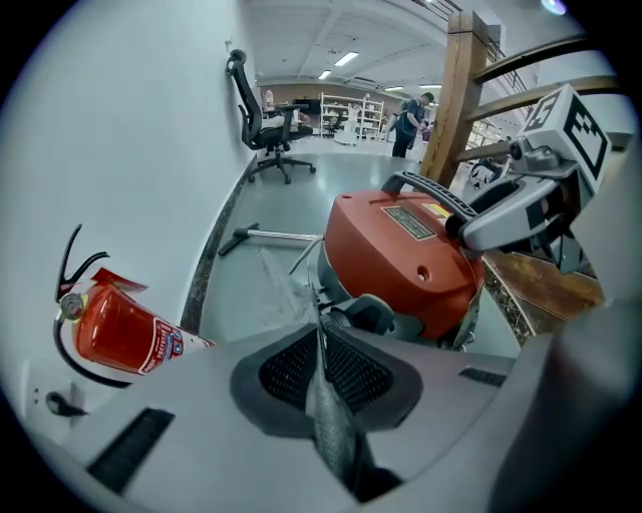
lens-to-floor at (251, 290) distance (millimetres):
565
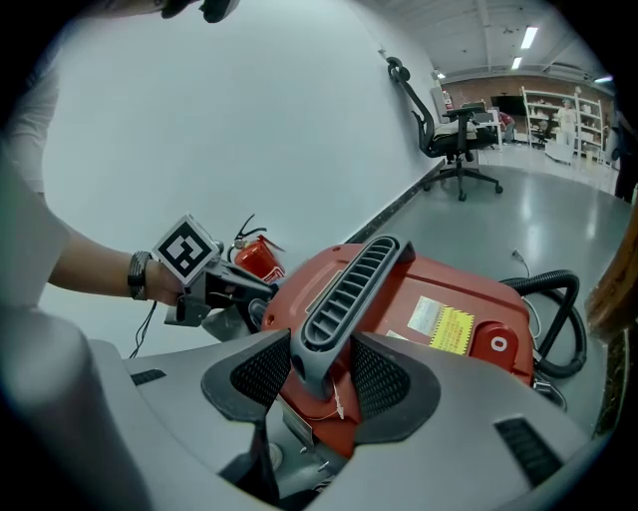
lens-to-point (388, 229) distance (millimetres):
970
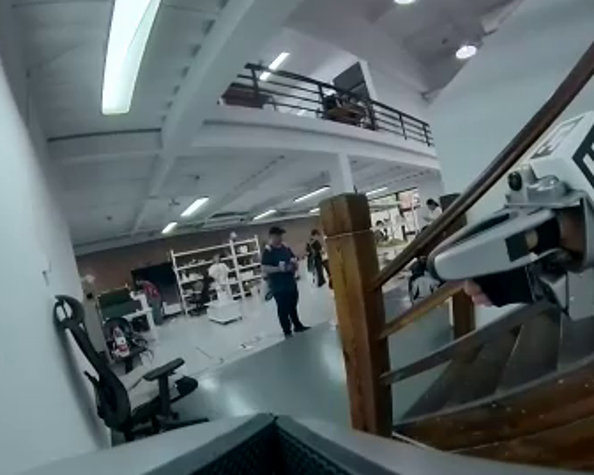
lens-to-point (296, 196) distance (millimetres):
5744
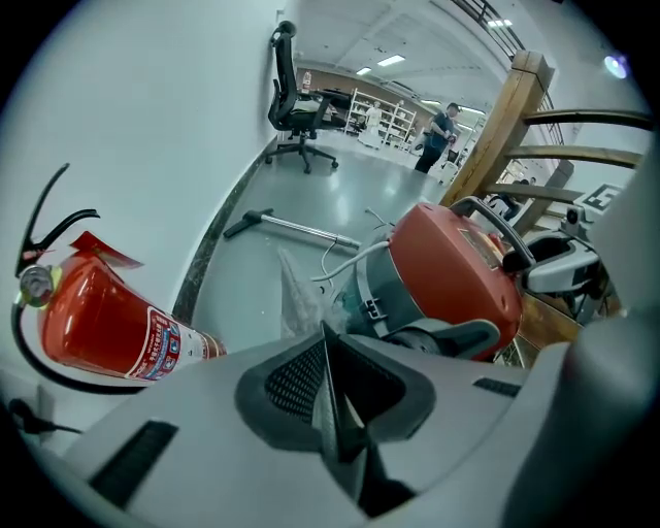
lens-to-point (384, 286) distance (millimetres):
186
